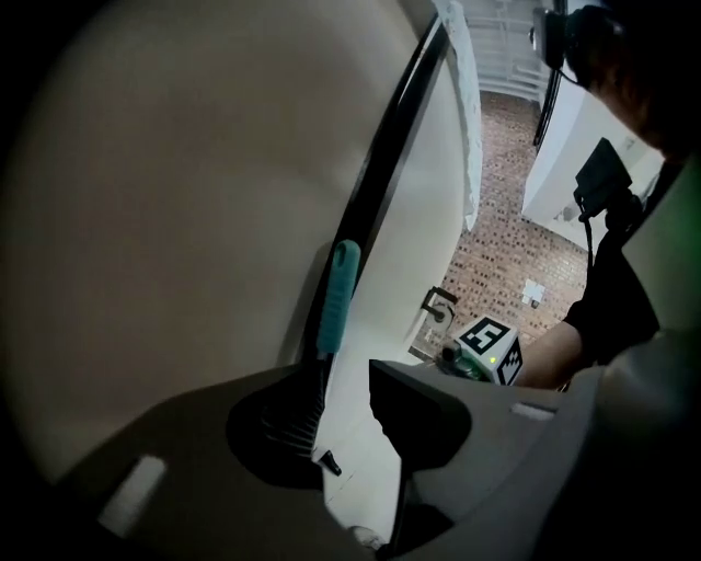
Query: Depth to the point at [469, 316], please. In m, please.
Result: 1.960 m
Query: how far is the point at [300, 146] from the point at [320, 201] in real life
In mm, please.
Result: 37 mm
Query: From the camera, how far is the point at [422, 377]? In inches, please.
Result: 2.7 in
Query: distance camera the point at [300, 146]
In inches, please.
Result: 3.1 in
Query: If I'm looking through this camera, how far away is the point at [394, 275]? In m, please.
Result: 0.238 m
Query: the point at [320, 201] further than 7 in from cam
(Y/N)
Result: N
